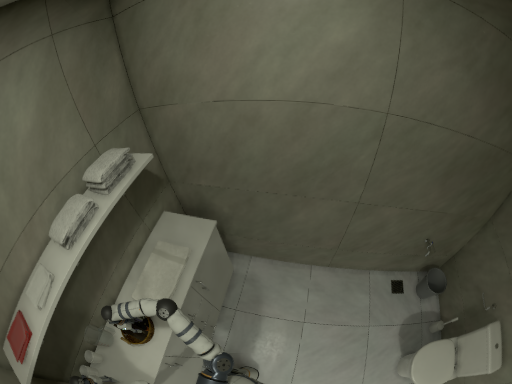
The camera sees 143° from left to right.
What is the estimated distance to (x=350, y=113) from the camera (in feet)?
2.623

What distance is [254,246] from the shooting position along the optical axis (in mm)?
1853

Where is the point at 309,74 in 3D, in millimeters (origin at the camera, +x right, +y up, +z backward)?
(219, 481, -728)

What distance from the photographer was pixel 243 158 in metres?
1.139

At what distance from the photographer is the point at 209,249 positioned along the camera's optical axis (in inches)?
50.41

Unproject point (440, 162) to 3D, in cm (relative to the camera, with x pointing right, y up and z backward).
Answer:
(100.6, 16.1, -79.4)

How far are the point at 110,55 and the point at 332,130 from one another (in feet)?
3.933

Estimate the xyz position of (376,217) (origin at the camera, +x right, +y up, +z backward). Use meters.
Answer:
(0.811, -0.172, -1.214)

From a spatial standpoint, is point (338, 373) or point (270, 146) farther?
point (338, 373)

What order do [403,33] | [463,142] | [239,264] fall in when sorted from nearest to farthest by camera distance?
[403,33] < [463,142] < [239,264]

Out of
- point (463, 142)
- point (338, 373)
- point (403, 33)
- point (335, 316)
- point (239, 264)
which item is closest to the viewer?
point (403, 33)

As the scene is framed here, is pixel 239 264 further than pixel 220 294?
Yes

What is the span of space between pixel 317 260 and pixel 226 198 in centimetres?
104.8

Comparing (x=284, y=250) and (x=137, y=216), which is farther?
(x=284, y=250)

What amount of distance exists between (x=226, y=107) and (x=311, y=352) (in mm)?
1883

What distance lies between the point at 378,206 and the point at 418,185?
0.296 meters

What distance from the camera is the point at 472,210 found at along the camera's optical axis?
90.4cm

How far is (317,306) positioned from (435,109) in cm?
172.4

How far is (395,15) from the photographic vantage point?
0.433m

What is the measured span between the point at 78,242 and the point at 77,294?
0.428 m

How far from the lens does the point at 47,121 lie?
490 millimetres

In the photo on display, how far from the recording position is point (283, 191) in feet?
4.108

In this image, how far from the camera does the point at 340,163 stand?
1003 millimetres
